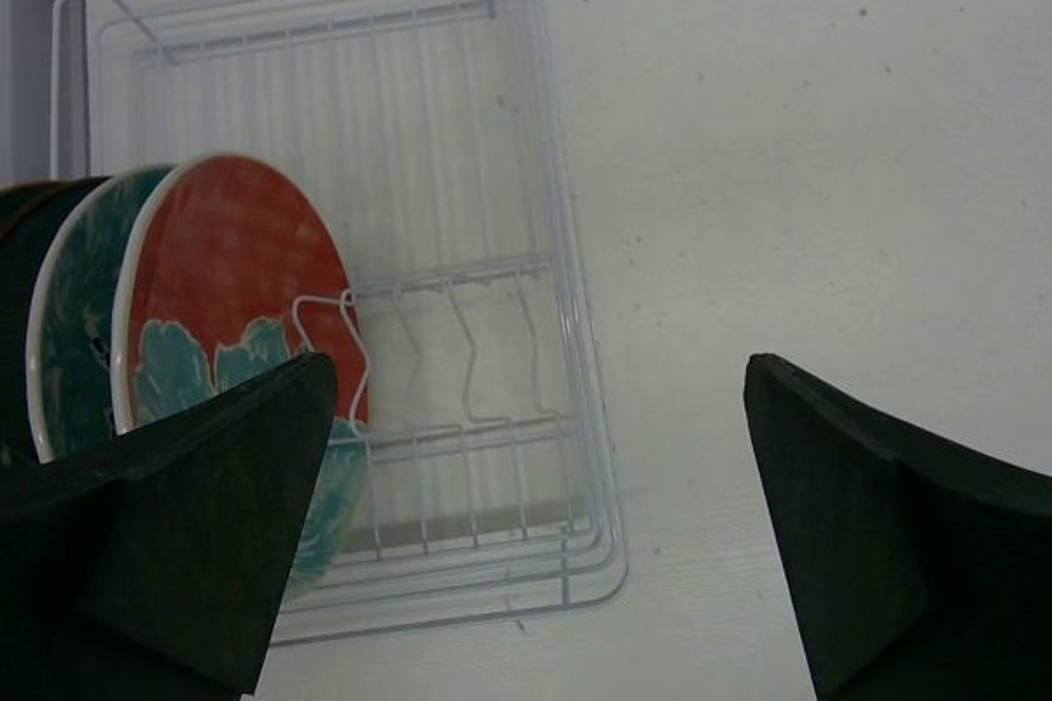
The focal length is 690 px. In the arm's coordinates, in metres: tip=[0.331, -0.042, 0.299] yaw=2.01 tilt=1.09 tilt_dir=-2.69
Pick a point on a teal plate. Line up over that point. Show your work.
Teal plate: at (70, 336)
Going straight down, the gripper lands at: (565, 412)
Gap right in the picture ~ -0.185 m
Gap up in the picture ~ 0.022 m
Picture right, in the arm's axes = (cos(yaw), sin(yaw)) = (cos(2.01), sin(2.01)) = (-0.425, 0.905)
Picture up, in the arm's axes = (-sin(yaw), cos(yaw)) = (-0.905, -0.425)
Move = gap right * picture right + gap up * picture up = -0.185 * (-0.425, 0.905) + 0.022 * (-0.905, -0.425) = (0.059, -0.177) m
Target = tip + move = (0.331, -0.042) + (0.059, -0.177) = (0.390, -0.219) m
Length of the move = sqrt(0.059**2 + (-0.177)**2) = 0.187 m
Already lined up (within 0.02 m)? 0.187 >= 0.02, so no
